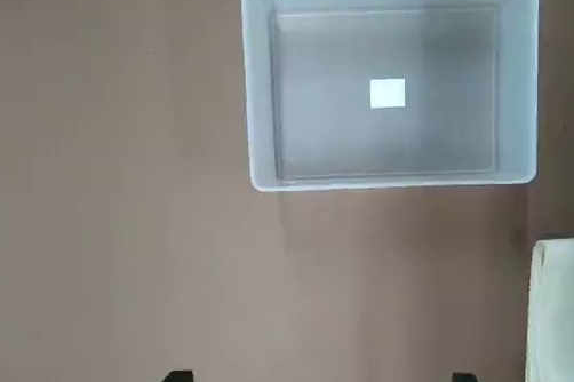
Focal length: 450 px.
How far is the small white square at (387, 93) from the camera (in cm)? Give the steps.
Actual span ≈ 4.4 cm
Opposite edges: (371, 93), (404, 93)
Apparent span = 404 − 371 = 33 px
Depth = focal length × actual span / apparent span = 450 × 4.4 / 33 = 60.0 cm
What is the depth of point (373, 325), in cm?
62.3
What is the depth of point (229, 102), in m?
0.587
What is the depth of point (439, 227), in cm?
60.7
